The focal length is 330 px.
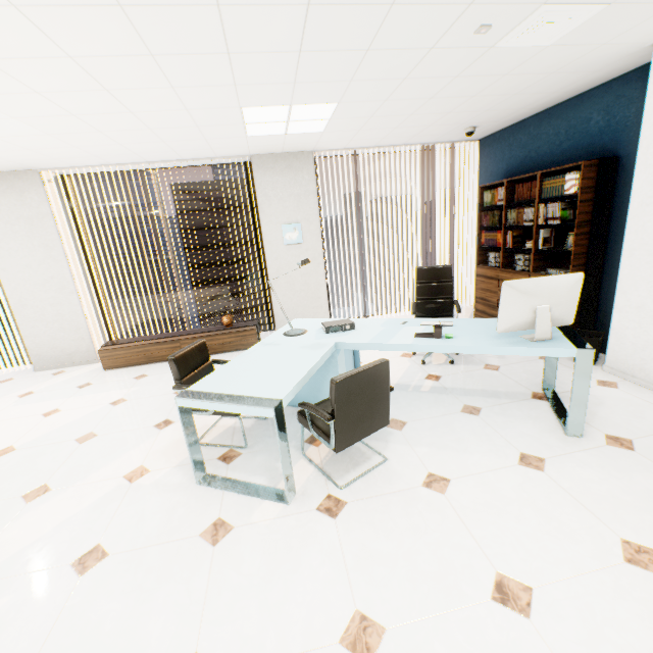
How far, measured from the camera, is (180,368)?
2.81 meters

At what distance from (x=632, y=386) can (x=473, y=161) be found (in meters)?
4.58

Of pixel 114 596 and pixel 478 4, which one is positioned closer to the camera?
pixel 114 596

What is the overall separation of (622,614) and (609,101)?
15.0 ft

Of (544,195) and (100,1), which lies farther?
(544,195)

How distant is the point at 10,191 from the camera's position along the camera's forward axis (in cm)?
470

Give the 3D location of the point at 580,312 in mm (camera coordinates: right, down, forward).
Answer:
(3073, -167, 3957)

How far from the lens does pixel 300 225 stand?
5.50 metres

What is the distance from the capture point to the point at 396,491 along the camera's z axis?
2.26 meters

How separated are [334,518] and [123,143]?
15.2 feet

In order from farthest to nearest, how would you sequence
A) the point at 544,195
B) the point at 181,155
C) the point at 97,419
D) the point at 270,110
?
the point at 181,155 → the point at 544,195 → the point at 97,419 → the point at 270,110

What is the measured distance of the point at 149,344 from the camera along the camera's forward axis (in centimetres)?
511

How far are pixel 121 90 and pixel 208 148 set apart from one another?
197 centimetres

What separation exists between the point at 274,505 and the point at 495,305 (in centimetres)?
449

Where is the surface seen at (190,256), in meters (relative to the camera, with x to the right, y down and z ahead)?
(-24.24, -12.44, 58.09)

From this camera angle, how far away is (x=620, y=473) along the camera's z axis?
2.21 metres

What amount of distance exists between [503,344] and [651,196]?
2.00 meters

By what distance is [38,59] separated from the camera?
6.93ft

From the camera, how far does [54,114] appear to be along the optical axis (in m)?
2.95

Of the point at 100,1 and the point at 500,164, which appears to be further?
the point at 500,164

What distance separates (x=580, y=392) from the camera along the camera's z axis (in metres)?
2.50

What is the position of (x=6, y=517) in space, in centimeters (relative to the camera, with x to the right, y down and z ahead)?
(-233, 139, 238)

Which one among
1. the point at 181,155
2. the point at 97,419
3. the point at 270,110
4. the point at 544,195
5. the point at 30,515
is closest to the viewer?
the point at 30,515
